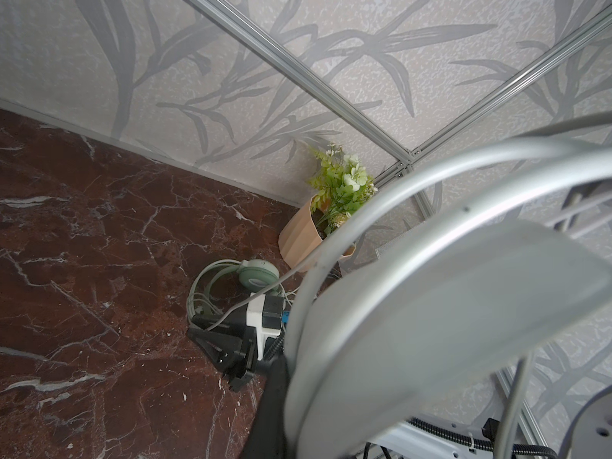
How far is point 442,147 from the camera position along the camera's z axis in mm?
871

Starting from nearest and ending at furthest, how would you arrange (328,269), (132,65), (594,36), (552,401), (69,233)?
(328,269) → (69,233) → (132,65) → (552,401) → (594,36)

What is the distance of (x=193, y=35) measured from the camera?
494 mm

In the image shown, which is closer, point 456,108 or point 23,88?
point 23,88

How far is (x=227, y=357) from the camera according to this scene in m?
0.357

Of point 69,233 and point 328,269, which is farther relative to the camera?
point 69,233

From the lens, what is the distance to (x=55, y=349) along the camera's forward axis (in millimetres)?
391

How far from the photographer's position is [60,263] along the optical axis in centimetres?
44.1

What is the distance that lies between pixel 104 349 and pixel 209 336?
0.233m

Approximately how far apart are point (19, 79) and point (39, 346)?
483 millimetres

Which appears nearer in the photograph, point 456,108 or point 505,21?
point 505,21

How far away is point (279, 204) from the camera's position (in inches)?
36.76

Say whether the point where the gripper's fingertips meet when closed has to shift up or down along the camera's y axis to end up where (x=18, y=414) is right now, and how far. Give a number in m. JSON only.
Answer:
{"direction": "down", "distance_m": 0.191}

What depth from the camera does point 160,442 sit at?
432 millimetres

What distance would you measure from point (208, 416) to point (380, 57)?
0.819 metres

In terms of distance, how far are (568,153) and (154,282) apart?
0.620 meters

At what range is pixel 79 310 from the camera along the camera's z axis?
0.432m

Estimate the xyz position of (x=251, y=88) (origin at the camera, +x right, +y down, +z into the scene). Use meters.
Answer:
(-0.131, -0.316, 0.611)

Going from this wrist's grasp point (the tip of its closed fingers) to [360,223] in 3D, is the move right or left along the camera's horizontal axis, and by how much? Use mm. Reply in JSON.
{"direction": "right", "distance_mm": 22}

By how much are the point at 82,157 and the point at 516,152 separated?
0.734 meters

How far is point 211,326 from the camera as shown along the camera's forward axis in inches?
14.73

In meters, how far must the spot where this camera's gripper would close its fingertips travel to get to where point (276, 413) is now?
0.024

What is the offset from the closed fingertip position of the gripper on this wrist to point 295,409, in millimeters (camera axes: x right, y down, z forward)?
(2, -6, -26)

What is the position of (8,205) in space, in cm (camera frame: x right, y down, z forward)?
(-52.0, -4.0, 42.6)

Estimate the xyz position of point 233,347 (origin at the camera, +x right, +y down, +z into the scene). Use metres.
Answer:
(-0.100, 0.150, 0.349)

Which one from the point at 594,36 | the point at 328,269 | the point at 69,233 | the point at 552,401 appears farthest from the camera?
the point at 594,36

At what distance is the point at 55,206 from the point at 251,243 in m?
0.438
